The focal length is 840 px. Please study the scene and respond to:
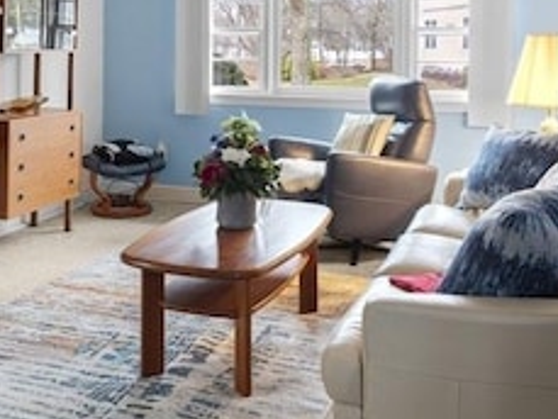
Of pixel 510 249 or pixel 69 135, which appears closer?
pixel 510 249

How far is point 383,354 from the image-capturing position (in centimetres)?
219

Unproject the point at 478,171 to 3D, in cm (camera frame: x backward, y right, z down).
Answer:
(-421, 95, -19)

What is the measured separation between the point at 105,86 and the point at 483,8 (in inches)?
113

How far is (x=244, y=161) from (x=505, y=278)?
1.46m

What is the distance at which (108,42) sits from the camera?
6.45 metres

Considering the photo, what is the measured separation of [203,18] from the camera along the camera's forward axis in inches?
243

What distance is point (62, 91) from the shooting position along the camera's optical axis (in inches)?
231

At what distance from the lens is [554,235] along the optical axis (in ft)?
6.96

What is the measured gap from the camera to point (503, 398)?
2.13 metres

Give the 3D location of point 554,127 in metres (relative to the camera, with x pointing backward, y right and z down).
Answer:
(-4.45, 1.39, -0.43)

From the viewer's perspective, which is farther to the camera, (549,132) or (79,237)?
(79,237)

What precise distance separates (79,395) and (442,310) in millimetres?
1391

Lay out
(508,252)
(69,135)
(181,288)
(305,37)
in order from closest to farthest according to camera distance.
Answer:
(508,252)
(181,288)
(69,135)
(305,37)

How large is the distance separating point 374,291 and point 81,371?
132cm

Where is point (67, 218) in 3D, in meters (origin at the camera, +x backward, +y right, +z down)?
(-5.40, -1.38, 0.05)

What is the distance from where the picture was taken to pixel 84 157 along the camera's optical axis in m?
6.13

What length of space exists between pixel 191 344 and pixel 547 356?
1689 millimetres

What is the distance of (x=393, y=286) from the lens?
2.42 metres

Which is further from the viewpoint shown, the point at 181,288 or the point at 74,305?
the point at 74,305

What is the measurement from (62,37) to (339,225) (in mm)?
2186

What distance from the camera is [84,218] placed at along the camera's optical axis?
5.84 metres

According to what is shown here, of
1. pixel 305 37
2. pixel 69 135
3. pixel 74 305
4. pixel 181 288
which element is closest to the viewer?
pixel 181 288
